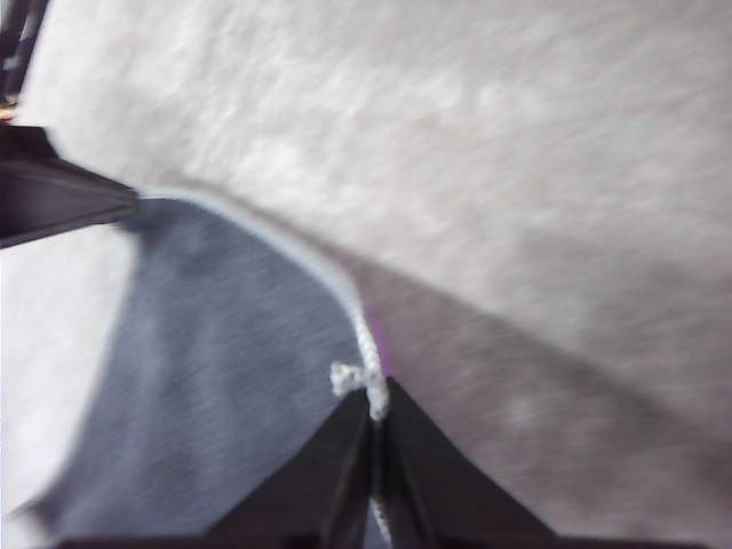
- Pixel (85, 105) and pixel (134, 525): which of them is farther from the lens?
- Pixel (85, 105)
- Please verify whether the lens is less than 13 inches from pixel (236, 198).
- Yes
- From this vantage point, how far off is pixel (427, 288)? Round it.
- 6 inches
